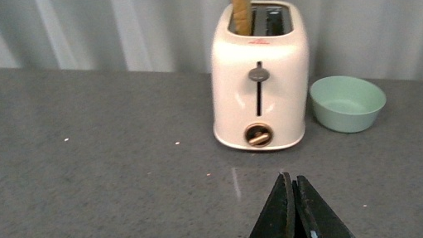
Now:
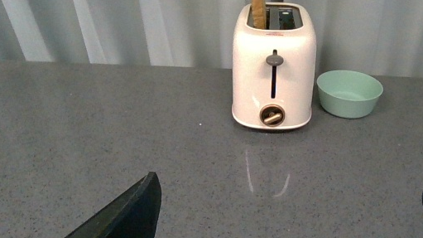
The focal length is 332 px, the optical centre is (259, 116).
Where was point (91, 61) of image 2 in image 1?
[61, 67]
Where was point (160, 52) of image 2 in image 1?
[137, 55]
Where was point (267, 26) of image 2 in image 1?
[252, 30]
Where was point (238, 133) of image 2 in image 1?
[221, 153]
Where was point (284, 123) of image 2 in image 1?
[272, 143]
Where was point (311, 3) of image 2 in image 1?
[304, 1]
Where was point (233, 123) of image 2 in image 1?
[215, 142]
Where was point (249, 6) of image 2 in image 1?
[231, 6]
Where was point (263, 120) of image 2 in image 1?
[248, 141]
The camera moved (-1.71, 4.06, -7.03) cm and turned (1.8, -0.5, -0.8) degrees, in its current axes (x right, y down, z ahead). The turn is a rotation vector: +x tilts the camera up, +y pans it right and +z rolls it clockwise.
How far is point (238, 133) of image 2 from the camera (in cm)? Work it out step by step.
In image 1: (221, 153)
Lens distortion: small
Without the rotation = (221, 153) rotated by (-1.8, 0.5, 0.8) degrees = (223, 163)
Disparity in y = 163 - 133 = 30 px
Pixels from centre = 163 - 116 = 47 px
Depth = (focal length × move down - pixels from centre × move ahead) / disparity = (332 × 4.06 - 47 × (-7.03)) / 30 = (1347.92 - (-330.41)) / 30 = 1678.33 / 30 = 55.9 cm
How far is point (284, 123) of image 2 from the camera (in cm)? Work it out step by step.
In image 1: (272, 143)
Lens distortion: small
Without the rotation = (272, 143) rotated by (-1.8, 0.5, 0.8) degrees = (274, 154)
Disparity in y = 154 - 123 = 31 px
Pixels from centre = 154 - 116 = 38 px
Depth = (focal length × move down - pixels from centre × move ahead) / disparity = (332 × 4.06 - 38 × (-7.03)) / 31 = (1347.92 - (-267.14)) / 31 = 1615.06 / 31 = 52.1 cm
